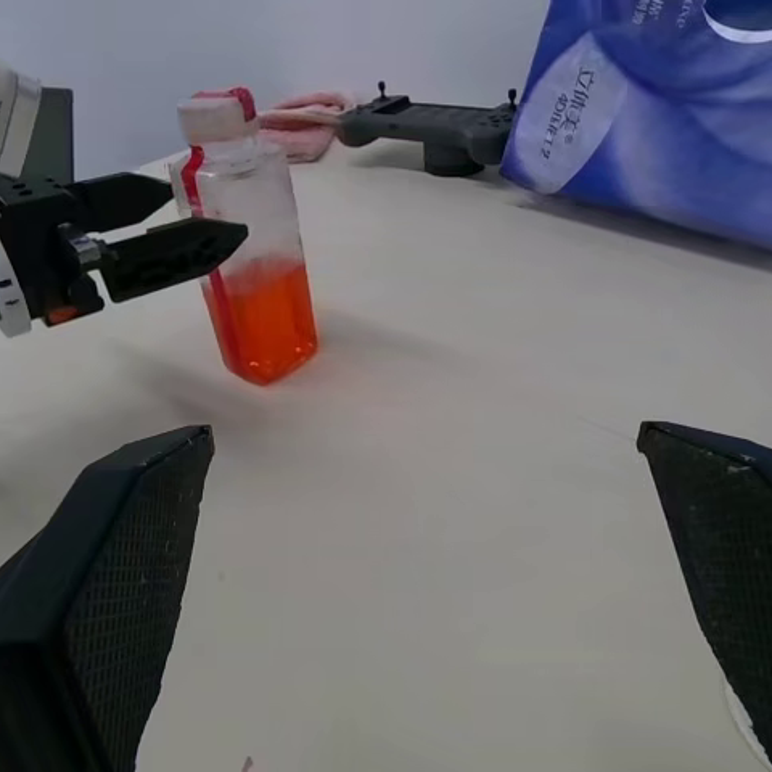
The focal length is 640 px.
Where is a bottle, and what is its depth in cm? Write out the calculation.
Pixel: (251, 242)
Opposite edges: (216, 92), (274, 382)
Apparent size = sqrt((274 - 216)^2 + (382 - 92)^2) = 296 px
Physical size: about 16.2 cm
Depth = focal length * physical size / apparent size = 640 * 16.2 / 296 = 35.0 cm
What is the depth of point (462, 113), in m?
0.639
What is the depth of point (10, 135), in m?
0.268
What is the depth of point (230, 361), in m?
0.388
